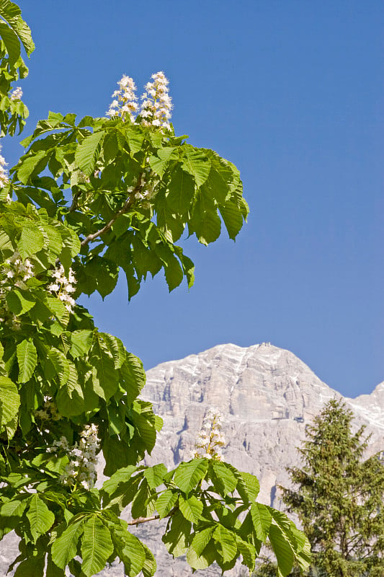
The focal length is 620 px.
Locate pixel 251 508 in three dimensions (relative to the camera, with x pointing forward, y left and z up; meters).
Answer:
(3.22, -0.31, -1.14)

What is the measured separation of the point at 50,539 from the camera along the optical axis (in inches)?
146

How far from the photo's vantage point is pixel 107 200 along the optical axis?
419 cm

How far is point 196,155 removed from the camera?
3.09m

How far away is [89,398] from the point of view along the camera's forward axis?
11.1 ft

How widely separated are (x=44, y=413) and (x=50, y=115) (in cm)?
189

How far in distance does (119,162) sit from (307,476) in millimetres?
23227

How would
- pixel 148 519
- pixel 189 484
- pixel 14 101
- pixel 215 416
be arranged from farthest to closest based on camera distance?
1. pixel 14 101
2. pixel 215 416
3. pixel 148 519
4. pixel 189 484

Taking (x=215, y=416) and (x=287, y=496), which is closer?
(x=215, y=416)

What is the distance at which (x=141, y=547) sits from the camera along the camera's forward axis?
317 centimetres

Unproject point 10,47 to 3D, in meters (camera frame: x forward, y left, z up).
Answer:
(3.73, 1.10, 1.45)

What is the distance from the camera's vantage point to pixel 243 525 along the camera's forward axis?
134 inches

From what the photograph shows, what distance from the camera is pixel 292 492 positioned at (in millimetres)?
24250

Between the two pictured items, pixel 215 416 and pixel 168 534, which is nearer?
pixel 168 534

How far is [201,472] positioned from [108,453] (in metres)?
1.14

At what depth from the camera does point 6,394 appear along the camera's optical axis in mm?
2943

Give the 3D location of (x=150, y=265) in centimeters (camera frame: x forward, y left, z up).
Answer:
(389, 26, 15)

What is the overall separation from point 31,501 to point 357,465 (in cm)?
2357

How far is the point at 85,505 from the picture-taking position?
3582mm

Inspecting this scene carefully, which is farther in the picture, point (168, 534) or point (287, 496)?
point (287, 496)

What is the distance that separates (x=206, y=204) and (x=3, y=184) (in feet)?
5.18

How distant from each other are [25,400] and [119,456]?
938 millimetres

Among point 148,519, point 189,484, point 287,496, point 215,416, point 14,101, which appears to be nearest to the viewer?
point 189,484
